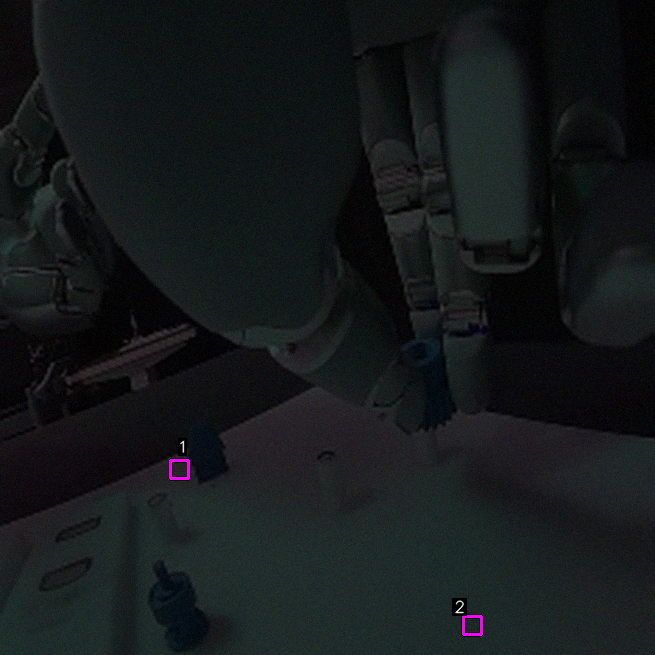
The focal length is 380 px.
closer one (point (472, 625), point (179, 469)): point (472, 625)
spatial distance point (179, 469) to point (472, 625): 19.8 cm
